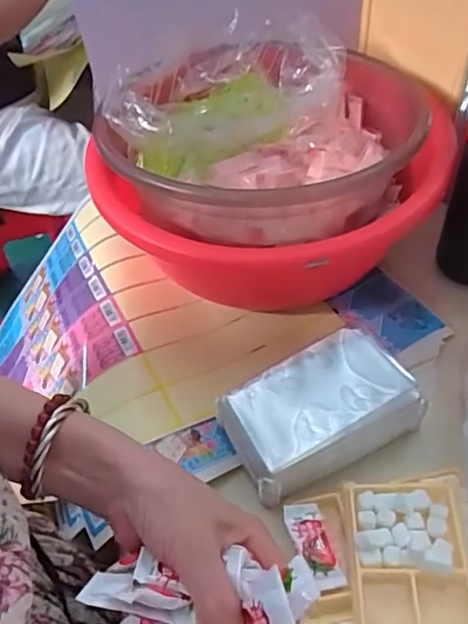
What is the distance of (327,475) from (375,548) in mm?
72

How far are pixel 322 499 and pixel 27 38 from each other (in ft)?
3.304

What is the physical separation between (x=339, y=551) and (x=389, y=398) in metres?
0.111

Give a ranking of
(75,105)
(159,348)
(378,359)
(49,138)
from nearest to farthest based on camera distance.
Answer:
(378,359) < (159,348) < (49,138) < (75,105)

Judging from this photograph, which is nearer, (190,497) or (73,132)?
(190,497)

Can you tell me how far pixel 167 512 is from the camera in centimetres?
28.7

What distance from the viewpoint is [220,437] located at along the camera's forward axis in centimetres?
45.0

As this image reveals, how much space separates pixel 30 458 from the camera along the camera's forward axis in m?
0.322

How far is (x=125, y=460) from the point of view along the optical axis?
1.019ft

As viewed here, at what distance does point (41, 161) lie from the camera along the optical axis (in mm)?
914

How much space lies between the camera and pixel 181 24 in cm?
54.7

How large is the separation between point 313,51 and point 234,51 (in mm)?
78

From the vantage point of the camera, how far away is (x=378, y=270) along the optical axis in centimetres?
54.5

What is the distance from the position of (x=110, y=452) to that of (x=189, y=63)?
1.428ft

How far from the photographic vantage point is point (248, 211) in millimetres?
420

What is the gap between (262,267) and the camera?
16.39 inches

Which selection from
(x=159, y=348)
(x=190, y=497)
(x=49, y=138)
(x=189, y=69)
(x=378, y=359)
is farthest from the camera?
(x=49, y=138)

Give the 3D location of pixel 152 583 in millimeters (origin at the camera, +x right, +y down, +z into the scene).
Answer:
(-41, 135, 279)

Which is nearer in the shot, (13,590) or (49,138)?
(13,590)

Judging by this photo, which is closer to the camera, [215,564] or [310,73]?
[215,564]

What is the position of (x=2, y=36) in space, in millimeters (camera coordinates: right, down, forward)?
(-327, -388, 790)

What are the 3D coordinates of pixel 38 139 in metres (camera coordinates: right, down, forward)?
(-0.319, -0.281, 0.912)

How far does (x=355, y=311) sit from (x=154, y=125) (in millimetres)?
242
